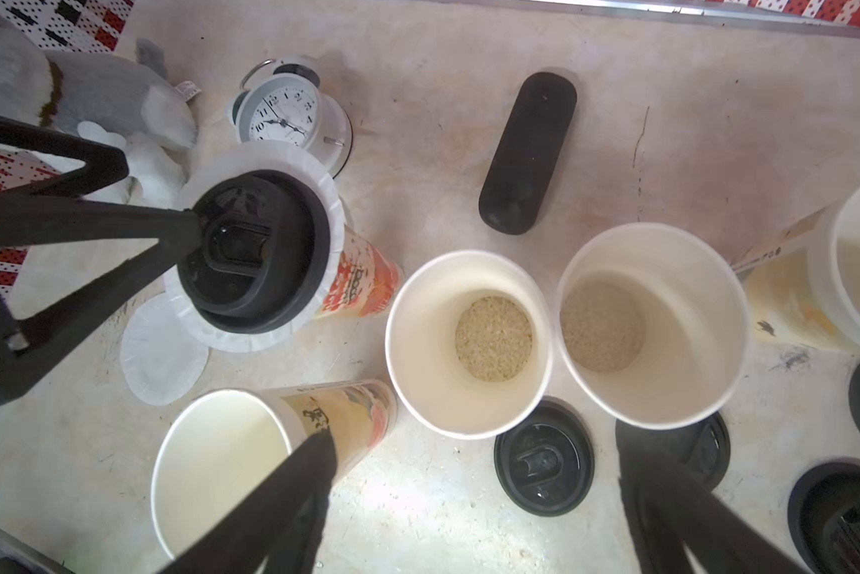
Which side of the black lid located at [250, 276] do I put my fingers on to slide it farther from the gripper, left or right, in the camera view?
right

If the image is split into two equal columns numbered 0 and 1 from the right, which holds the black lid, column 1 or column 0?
column 1

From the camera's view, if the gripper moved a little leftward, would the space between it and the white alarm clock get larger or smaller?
smaller

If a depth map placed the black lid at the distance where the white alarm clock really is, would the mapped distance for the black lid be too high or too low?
too high

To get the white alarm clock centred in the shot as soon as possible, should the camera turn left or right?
left

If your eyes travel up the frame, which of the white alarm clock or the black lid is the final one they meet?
the white alarm clock

